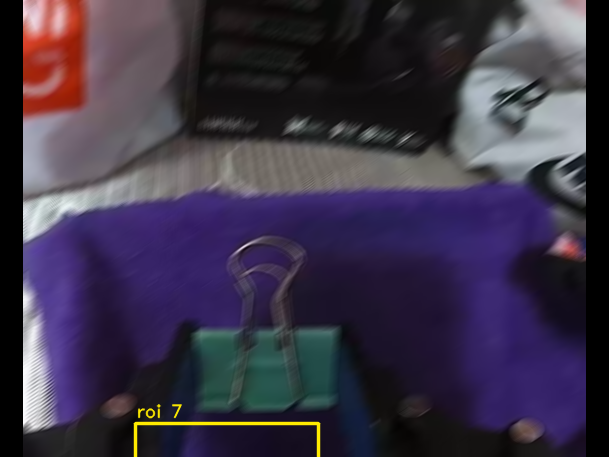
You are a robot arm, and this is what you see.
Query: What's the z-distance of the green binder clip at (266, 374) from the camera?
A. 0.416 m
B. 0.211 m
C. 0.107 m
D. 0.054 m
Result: C
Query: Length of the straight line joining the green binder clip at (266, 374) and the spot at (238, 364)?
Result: 0.009 m
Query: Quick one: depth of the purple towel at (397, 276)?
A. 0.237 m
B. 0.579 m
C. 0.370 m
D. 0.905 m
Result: A
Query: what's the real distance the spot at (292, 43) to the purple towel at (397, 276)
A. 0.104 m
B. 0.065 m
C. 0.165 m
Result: C
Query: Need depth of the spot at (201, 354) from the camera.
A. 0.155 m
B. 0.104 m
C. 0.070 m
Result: B
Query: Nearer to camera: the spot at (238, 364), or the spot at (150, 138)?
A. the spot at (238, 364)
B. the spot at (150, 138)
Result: A
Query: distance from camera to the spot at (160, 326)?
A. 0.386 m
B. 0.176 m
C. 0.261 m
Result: B
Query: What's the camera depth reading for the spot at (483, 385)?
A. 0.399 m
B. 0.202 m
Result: B
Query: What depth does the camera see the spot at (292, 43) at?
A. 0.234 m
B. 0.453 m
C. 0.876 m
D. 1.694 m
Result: A
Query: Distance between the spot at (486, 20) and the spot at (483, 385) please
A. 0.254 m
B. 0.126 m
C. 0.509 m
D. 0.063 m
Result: A
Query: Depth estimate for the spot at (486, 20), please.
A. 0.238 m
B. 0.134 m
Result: A
